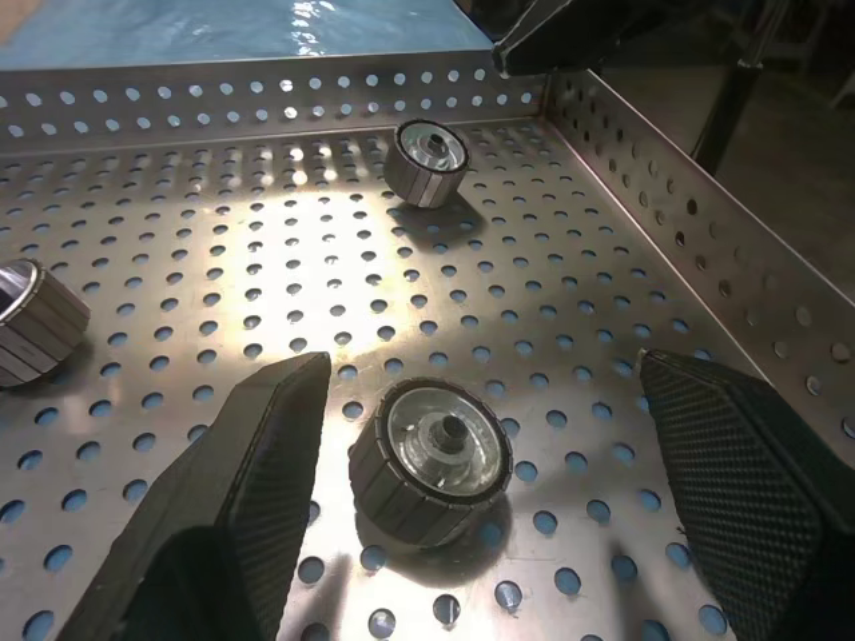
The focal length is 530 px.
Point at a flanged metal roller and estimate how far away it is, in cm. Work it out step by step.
Location: (429, 156)
Edge pixels: (413, 203), (439, 125)
Apparent span = √((439 − 413)² + (203 − 125)²) = 82 px
True span ≈ 3.7 cm
Depth = focal length × true span ÷ apparent span = 530 × 3.7 ÷ 82 = 23.9 cm
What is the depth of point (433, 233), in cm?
22.3
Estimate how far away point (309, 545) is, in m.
0.132
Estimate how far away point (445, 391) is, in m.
0.134
